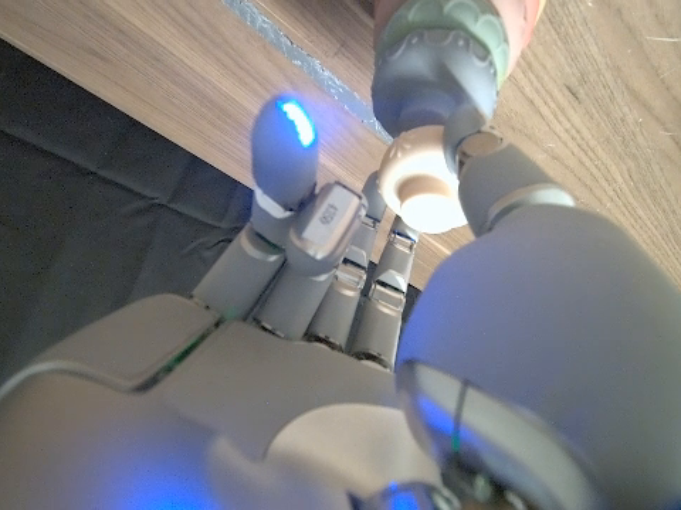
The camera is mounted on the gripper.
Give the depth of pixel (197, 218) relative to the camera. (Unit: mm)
That's 456 mm.
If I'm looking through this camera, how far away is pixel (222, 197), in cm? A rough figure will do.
It's roughly 47 cm from the lens.
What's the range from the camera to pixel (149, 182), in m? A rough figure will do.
Pixel (149, 182) sits about 0.43 m away.
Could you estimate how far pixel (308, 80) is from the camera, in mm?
Approximately 272 mm.
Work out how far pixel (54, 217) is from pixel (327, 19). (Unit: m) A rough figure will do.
0.38 m
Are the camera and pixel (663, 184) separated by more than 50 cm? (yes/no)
No.
